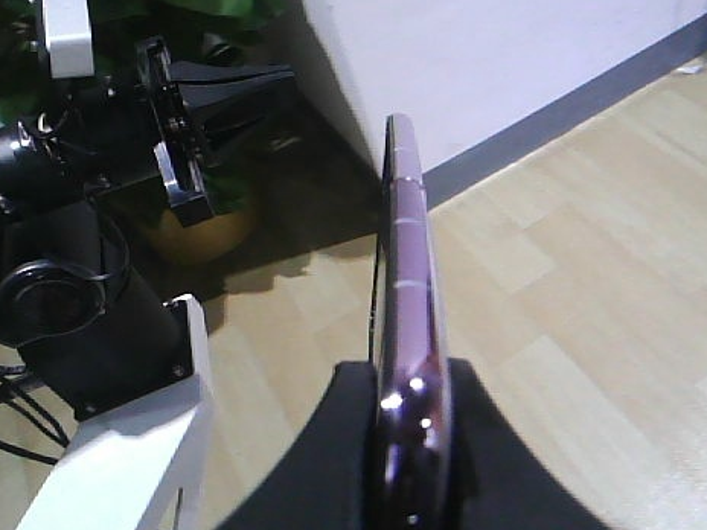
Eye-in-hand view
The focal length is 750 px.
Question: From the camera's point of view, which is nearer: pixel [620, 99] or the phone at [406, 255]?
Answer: the phone at [406, 255]

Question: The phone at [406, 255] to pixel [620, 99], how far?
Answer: roughly 1.78 m

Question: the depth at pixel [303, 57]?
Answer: roughly 1.67 m

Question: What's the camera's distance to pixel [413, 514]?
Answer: roughly 0.09 m

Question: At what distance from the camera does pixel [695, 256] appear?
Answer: roughly 1.41 m

